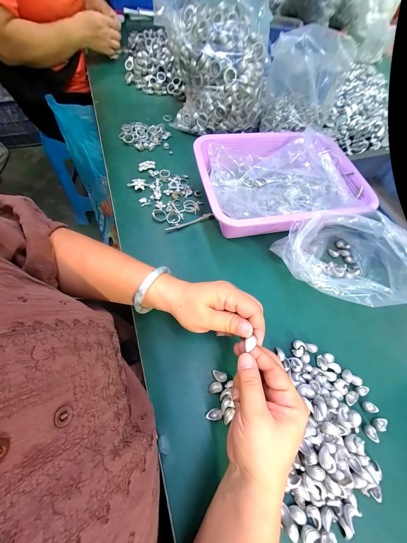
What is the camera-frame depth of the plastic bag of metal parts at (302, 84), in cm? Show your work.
Edges: (315, 24), (315, 130)
Actual span across the view ≈ 22.9 cm
Span in the image = 130 - 24 = 106 px
Focal length ≈ 200 px
Depth = focal length × actual span / span in the image = 200 × 22.9 / 106 = 43.2 cm
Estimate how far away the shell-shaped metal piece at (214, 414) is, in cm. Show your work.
Edges: (205, 414), (222, 414)
Actual span across the view ≈ 2.2 cm
Span in the image = 222 - 205 = 17 px
Depth = focal length × actual span / span in the image = 200 × 2.2 / 17 = 25.9 cm
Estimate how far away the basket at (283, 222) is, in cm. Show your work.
Edges: (205, 195), (361, 174)
Actual span across the view ≈ 30.9 cm
Span in the image = √((361 - 205)² + (195 - 174)²) = 157 px
Depth = focal length × actual span / span in the image = 200 × 30.9 / 157 = 39.4 cm
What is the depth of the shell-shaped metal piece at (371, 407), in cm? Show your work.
Edges: (362, 402), (378, 412)
Actual span across the view ≈ 2.6 cm
Span in the image = √((378 - 362)² + (412 - 402)²) = 19 px
Depth = focal length × actual span / span in the image = 200 × 2.6 / 19 = 27.4 cm
